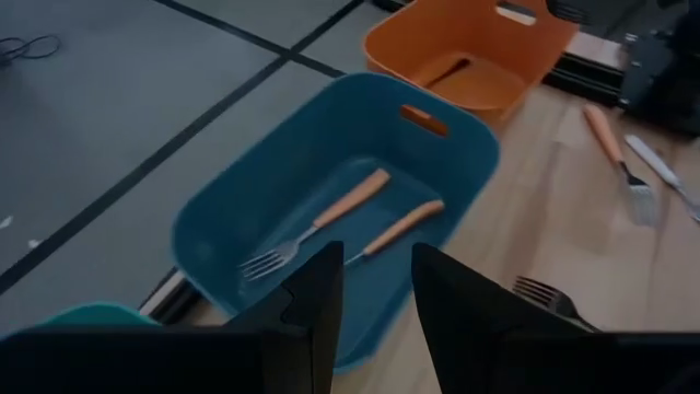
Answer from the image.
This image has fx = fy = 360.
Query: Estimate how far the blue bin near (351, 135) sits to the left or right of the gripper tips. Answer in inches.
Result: 0.5in left
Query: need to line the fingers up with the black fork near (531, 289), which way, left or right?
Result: Right
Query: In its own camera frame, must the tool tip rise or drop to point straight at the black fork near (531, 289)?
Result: Down
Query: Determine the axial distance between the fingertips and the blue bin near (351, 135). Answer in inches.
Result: About 12.9in
